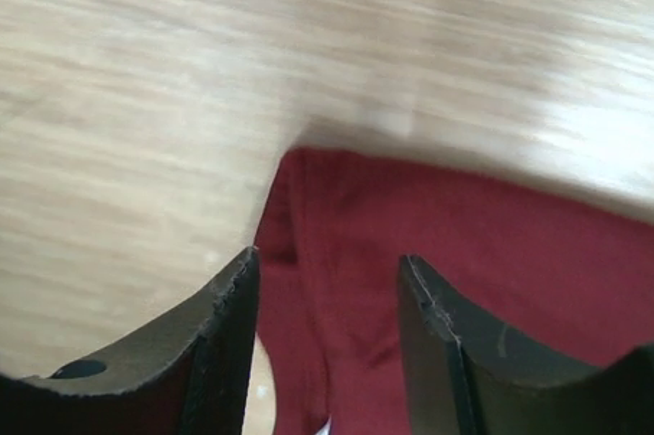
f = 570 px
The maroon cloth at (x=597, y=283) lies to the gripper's right.
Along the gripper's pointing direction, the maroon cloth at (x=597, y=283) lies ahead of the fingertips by 13 mm.
